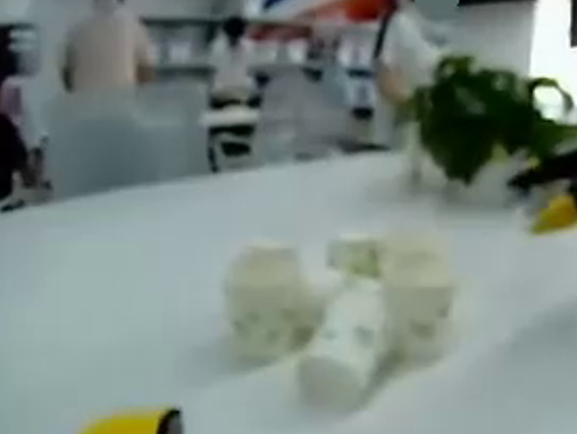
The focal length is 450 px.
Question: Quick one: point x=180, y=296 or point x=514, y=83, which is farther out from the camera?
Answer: point x=514, y=83

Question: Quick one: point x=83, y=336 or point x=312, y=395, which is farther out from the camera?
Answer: point x=83, y=336

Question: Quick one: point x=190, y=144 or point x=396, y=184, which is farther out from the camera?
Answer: point x=190, y=144

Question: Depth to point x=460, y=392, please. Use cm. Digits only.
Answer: 33.1

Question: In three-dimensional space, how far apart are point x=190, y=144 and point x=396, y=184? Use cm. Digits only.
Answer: 57.5

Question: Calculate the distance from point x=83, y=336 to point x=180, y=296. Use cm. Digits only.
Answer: 13.7

